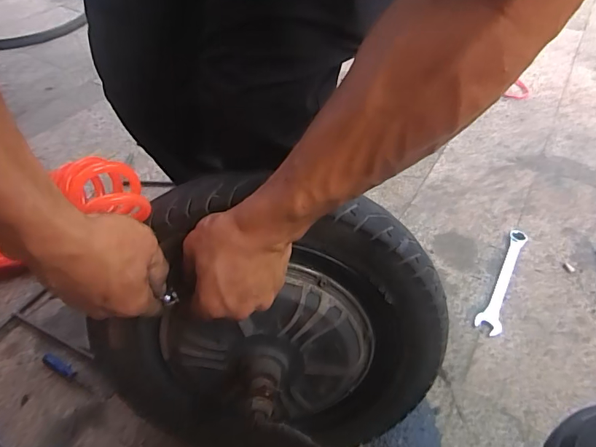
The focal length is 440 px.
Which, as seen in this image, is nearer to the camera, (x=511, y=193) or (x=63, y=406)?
(x=63, y=406)

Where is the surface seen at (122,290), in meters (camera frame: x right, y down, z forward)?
(-0.124, 0.047, 0.306)

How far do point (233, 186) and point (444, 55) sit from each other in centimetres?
20.2

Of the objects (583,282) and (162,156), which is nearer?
(162,156)

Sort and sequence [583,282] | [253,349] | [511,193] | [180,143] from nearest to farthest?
[253,349]
[180,143]
[583,282]
[511,193]

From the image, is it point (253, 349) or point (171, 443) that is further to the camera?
point (171, 443)

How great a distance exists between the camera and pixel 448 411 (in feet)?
1.943

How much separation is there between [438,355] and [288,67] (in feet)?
1.013

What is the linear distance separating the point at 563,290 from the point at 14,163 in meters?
0.804

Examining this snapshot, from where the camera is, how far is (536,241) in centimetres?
81.2

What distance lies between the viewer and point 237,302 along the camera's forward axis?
1.092ft

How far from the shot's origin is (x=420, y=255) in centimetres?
39.2

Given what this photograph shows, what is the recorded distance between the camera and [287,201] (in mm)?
290

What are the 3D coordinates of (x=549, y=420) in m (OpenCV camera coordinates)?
(0.336, 0.263, 0.582)

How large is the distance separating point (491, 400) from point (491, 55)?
54.5 centimetres

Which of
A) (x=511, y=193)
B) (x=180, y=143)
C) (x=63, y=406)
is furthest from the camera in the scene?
(x=511, y=193)

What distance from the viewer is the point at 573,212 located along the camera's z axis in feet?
2.834

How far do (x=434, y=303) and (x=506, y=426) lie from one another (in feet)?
1.001

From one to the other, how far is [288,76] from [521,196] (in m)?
0.723

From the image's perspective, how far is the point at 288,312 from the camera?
40.3cm

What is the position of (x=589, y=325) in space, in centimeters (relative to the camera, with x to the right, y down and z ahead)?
(46.3, 16.2, 69.3)

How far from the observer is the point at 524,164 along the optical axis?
3.176ft

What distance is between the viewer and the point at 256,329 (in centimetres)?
41.1
